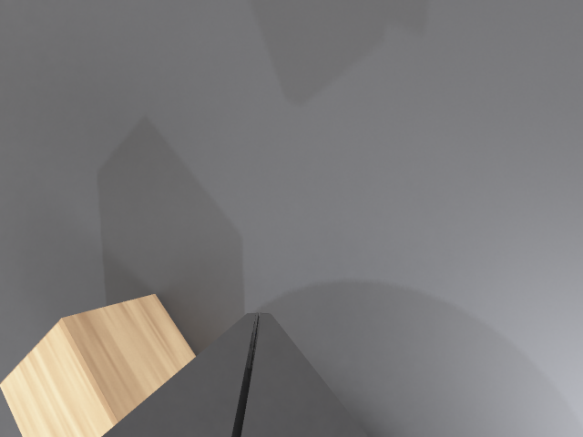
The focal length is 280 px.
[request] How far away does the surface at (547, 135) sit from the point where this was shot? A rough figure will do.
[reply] The camera is 110 mm from the surface at (547, 135).
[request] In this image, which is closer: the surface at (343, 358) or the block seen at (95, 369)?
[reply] The block seen at (95, 369) sits closer.
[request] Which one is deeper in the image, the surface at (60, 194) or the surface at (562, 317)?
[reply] The surface at (60, 194), by depth.
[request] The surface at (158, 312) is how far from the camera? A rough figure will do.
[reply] Close to 150 mm.
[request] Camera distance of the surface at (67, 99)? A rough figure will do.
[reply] It's roughly 189 mm from the lens.
